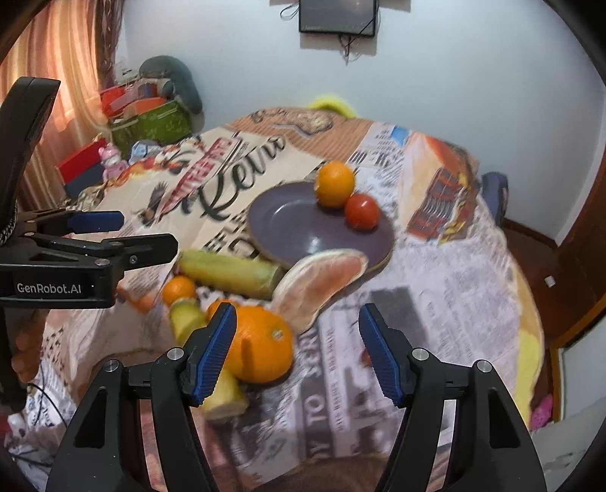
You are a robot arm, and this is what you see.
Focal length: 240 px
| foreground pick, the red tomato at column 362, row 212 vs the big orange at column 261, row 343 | big orange |
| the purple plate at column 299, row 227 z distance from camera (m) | 0.306 |
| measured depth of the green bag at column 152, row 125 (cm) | 109.3 |
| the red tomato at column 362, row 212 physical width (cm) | 5.1 |
